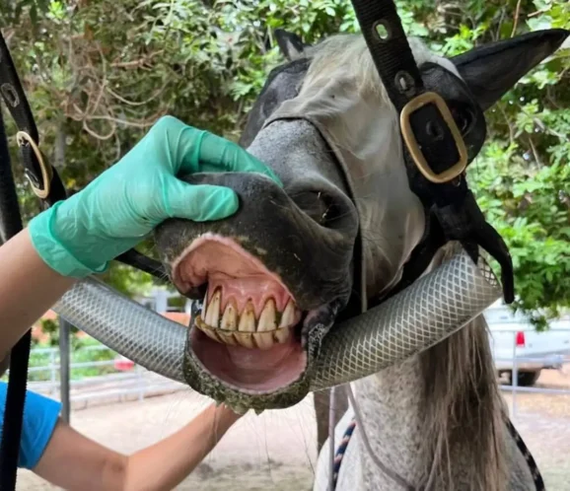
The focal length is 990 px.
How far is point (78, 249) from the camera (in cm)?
77.3
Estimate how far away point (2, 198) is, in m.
0.88
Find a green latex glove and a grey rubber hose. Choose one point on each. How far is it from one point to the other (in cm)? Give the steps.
Green latex glove: at (139, 197), depth ~ 71.6 cm
Grey rubber hose: at (337, 350), depth ~ 81.2 cm
Offset across the image ~ 19.1 cm
Depth offset = 81.2 - 71.6 = 9.6 cm
Straight-line distance = sqrt(offset across the image**2 + depth offset**2) = sqrt(19.1**2 + 9.6**2) = 21.4 cm
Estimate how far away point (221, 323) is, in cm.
72.4
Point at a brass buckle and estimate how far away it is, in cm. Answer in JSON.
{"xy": [416, 147], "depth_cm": 82.3}
